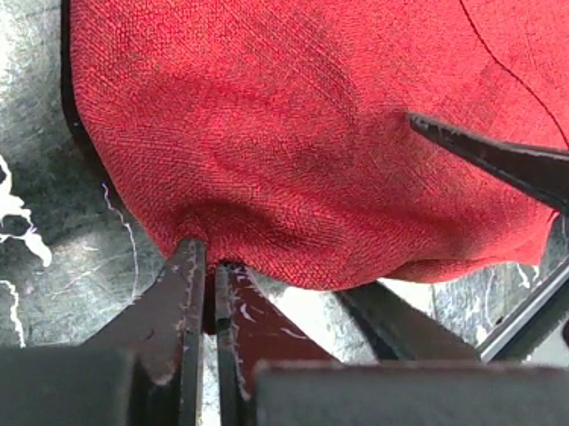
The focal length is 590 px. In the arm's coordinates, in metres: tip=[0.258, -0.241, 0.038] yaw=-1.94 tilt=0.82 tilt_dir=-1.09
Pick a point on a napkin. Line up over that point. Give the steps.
Napkin: pixel (342, 37)
Where the gripper would land: (206, 249)
Error right in the image ≈ 0.059 m
Error up in the image ≈ 0.052 m
Image right, in the arm's axes = (cos(yaw), sin(yaw)) = (cos(-1.94), sin(-1.94)) = (-0.361, -0.933)
Image up, in the arm's axes = (-sin(yaw), cos(yaw)) = (0.933, -0.361)
Move = error right * image right + error up * image up = 0.059 * (-0.361, -0.933) + 0.052 * (0.933, -0.361) = (0.027, -0.074) m
New position = tip + move = (0.258, -0.241) + (0.027, -0.074) = (0.285, -0.315) m
Distance to move = sqrt(0.027^2 + (-0.074)^2) = 0.079 m
Lined up before the move (within 0.02 m)? 0.079 >= 0.02, so no
